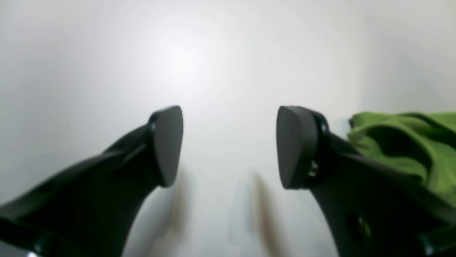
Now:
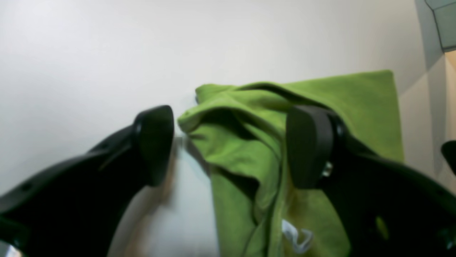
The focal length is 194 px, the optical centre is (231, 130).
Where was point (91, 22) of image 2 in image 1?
[291, 67]
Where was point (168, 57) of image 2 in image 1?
[331, 87]
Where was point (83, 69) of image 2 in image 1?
[288, 94]
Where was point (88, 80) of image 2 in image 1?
[290, 100]
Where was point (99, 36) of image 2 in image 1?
[295, 74]
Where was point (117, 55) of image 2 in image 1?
[304, 86]
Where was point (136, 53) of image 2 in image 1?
[314, 84]
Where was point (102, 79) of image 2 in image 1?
[297, 100]
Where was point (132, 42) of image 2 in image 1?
[311, 78]
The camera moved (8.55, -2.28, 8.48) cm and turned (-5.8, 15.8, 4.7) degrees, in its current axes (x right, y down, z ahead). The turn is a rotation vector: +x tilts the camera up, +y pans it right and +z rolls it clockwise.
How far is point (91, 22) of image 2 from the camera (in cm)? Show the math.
In image 1: (291, 67)
Lens distortion: small
Corrected for the turn = (291, 67) rotated by (5.8, -15.8, -4.7) degrees = (231, 45)
Shift in x = 231 - 91 = 140 px
Pixels from centre = 231 - 231 = 0 px
Depth = (focal length * move right - pixels from centre * move ahead) / shift = (194 * 8.55 - 0 * 8.48) / 140 = (1658.7 - 0) / 140 = 1658.7 / 140 = 11.8 cm
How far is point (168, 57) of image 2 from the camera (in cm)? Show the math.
In image 1: (331, 87)
Lens distortion: small
Corrected for the turn = (331, 87) rotated by (5.8, -15.8, -4.7) degrees = (268, 65)
Shift in x = 268 - 168 = 100 px
Pixels from centre = 268 - 231 = 37 px
Depth = (focal length * move right - pixels from centre * move ahead) / shift = (194 * 8.55 - 37 * 8.48) / 100 = (1658.7 - 313.76) / 100 = 1344.94 / 100 = 13.4 cm
